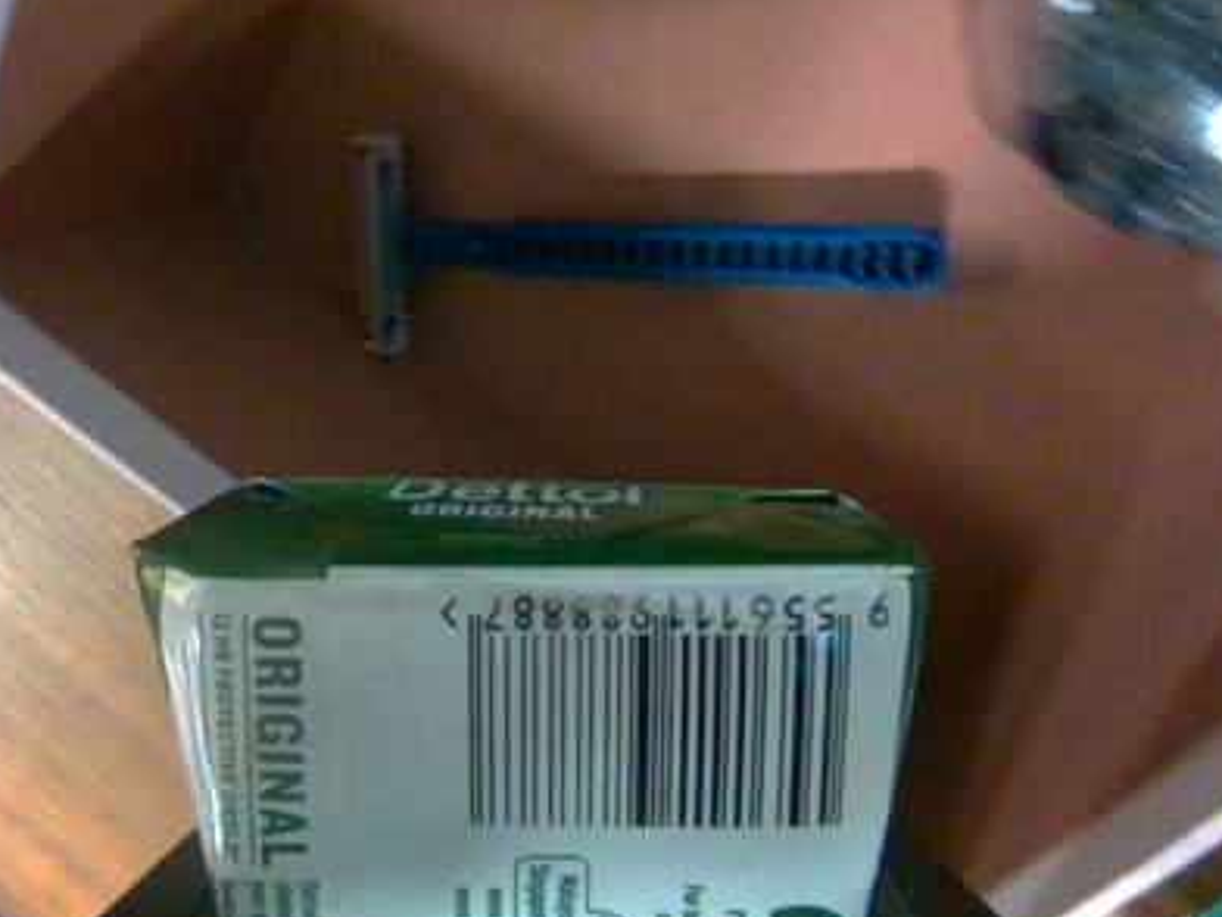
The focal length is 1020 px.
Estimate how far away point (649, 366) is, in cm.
21.5
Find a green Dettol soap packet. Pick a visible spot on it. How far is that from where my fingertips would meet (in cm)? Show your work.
Where the fingertips would meet: at (503, 845), depth ≈ 9.5 cm
Green Dettol soap packet: at (537, 690), depth ≈ 6.7 cm
Forward = object depth - fingertip depth = 6.7 - 9.5 = -2.8 cm
Right of the fingertips ≈ 0.2 cm
Down from the fingertips ≈ -2.1 cm
Total distance = √(forward² + right² + down²) = √((-2.8)² + 0.2² + (-2.1)²) = 3.5 cm
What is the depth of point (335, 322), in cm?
22.0
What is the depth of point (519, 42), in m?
0.20
